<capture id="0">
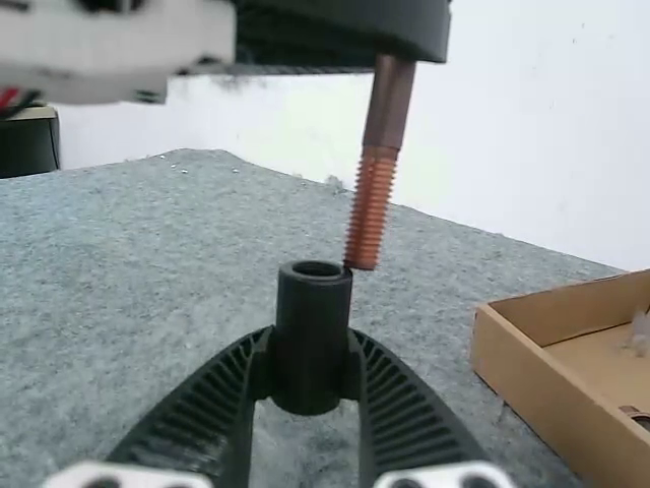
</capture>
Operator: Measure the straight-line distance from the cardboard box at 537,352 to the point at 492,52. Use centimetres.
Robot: 28.8
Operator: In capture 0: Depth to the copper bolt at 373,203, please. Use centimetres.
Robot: 11.1
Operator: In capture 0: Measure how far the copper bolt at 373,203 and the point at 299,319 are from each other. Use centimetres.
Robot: 3.3
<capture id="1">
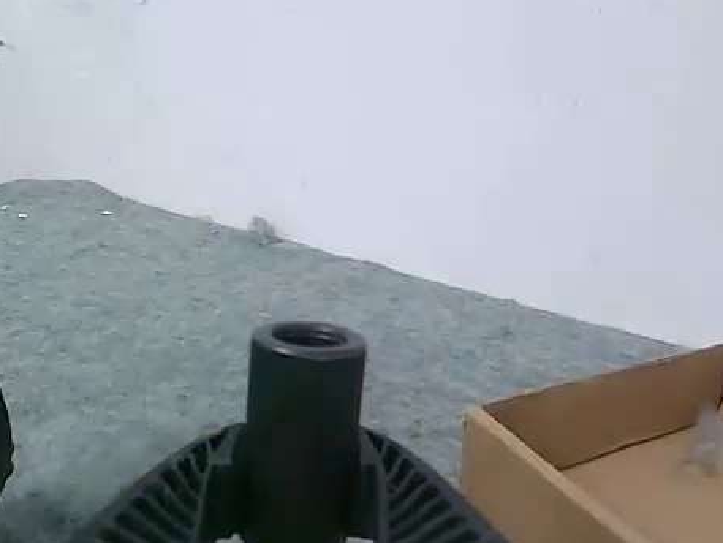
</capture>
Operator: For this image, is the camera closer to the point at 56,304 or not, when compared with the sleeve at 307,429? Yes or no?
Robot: no
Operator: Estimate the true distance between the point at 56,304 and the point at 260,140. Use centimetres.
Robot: 19.8
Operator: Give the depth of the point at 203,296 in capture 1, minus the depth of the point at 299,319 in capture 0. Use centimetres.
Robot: 30.5
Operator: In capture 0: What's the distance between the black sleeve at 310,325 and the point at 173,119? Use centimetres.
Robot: 66.3
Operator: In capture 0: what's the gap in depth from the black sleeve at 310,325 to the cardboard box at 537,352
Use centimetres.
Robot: 8.2
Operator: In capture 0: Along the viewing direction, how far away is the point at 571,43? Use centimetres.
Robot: 35.0
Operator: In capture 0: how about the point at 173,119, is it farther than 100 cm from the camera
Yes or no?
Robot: no
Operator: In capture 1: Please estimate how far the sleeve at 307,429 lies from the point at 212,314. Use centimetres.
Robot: 29.1
